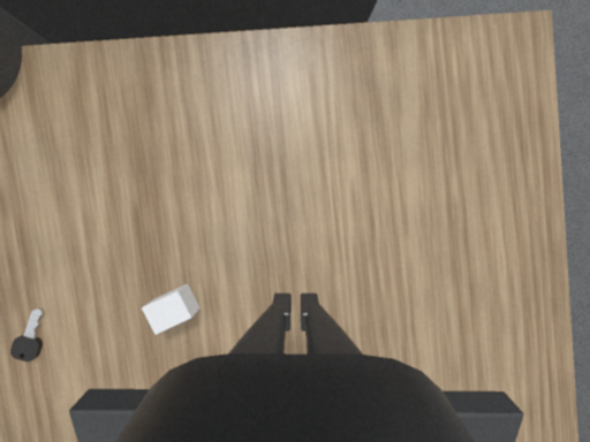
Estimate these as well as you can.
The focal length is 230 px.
the camera and the surface at (57, 119) less than 30 cm apart? (Y/N)
Y

From this vantage point, how far off is the surface at (222, 105)?
about 18.9 cm

From the camera, how far is the block at pixel (171, 309)?
about 17.3 cm

camera to the key at pixel (29, 340) distance pls
about 18.3 cm

How far apart, point to point, are the surface at (475, 167) and the key at pixel (29, 340)?
about 39.7 cm

Estimate the real-world distance between the surface at (559, 62) and the block at pixel (171, 309).
about 179.2 cm

Quick check: how far is the surface at (57, 119) from the surface at (222, 105)?
about 12.9 cm

